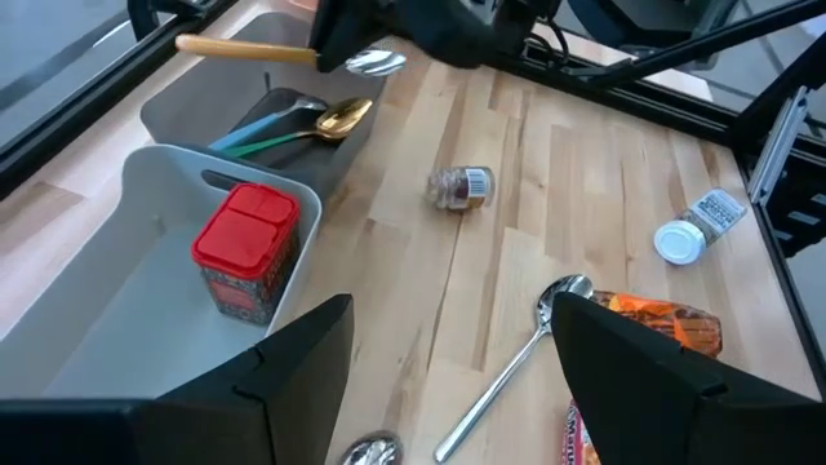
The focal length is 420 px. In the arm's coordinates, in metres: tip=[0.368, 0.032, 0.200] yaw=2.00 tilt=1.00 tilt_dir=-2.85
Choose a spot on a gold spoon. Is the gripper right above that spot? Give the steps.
Gold spoon: pixel (337, 122)
Where the gripper would land: (369, 450)
Offset right in the picture ~ -0.056 m
Offset up in the picture ~ 0.301 m
Picture right, in the arm's axes = (cos(yaw), sin(yaw)) = (cos(2.00), sin(2.00)) = (-0.416, 0.909)
Picture up, in the arm's axes = (-sin(yaw), cos(yaw)) = (-0.909, -0.416)
Move = offset right * picture right + offset up * picture up = -0.056 * (-0.416, 0.909) + 0.301 * (-0.909, -0.416) = (-0.250, -0.176) m
Target = tip + move = (0.368, 0.032) + (-0.250, -0.176) = (0.118, -0.144) m
Length of the move = sqrt((-0.250)**2 + (-0.176)**2) = 0.306 m
Lined up (within 0.02 m)? 0.306 >= 0.02, so no
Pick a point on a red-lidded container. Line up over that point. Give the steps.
Red-lidded container: pixel (245, 246)
Where the gripper would land: (369, 450)
Offset right in the picture ~ -0.091 m
Offset up in the picture ~ 0.095 m
Picture right, in the arm's axes = (cos(yaw), sin(yaw)) = (cos(2.00), sin(2.00)) = (-0.416, 0.909)
Picture up, in the arm's axes = (-sin(yaw), cos(yaw)) = (-0.909, -0.416)
Move = offset right * picture right + offset up * picture up = -0.091 * (-0.416, 0.909) + 0.095 * (-0.909, -0.416) = (-0.048, -0.122) m
Target = tip + move = (0.368, 0.032) + (-0.048, -0.122) = (0.320, -0.090) m
Length of the move = sqrt((-0.048)**2 + (-0.122)**2) = 0.131 m
Lined up to begin with (within 0.02 m)? 0.131 >= 0.02, so no
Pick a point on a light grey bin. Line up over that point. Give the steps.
Light grey bin: pixel (124, 331)
Where the gripper would land: (369, 450)
Offset right in the picture ~ -0.176 m
Offset up in the picture ~ 0.068 m
Picture right, in the arm's axes = (cos(yaw), sin(yaw)) = (cos(2.00), sin(2.00)) = (-0.416, 0.909)
Picture up, in the arm's axes = (-sin(yaw), cos(yaw)) = (-0.909, -0.416)
Move = offset right * picture right + offset up * picture up = -0.176 * (-0.416, 0.909) + 0.068 * (-0.909, -0.416) = (0.011, -0.188) m
Target = tip + move = (0.368, 0.032) + (0.011, -0.188) = (0.379, -0.156) m
Length of the move = sqrt(0.011**2 + (-0.188)**2) = 0.188 m
Lined up to begin with (within 0.02 m)? 0.188 >= 0.02, so no
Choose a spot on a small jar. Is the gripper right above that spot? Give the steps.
Small jar: pixel (687, 234)
Where the gripper would land: (369, 450)
Offset right in the picture ~ 0.304 m
Offset up in the picture ~ 0.201 m
Picture right, in the arm's axes = (cos(yaw), sin(yaw)) = (cos(2.00), sin(2.00)) = (-0.416, 0.909)
Picture up, in the arm's axes = (-sin(yaw), cos(yaw)) = (-0.909, -0.416)
Move = offset right * picture right + offset up * picture up = 0.304 * (-0.416, 0.909) + 0.201 * (-0.909, -0.416) = (-0.309, 0.193) m
Target = tip + move = (0.368, 0.032) + (-0.309, 0.193) = (0.059, 0.225) m
Length of the move = sqrt((-0.309)**2 + 0.193**2) = 0.364 m
Lined up (within 0.02 m)? 0.364 >= 0.02, so no
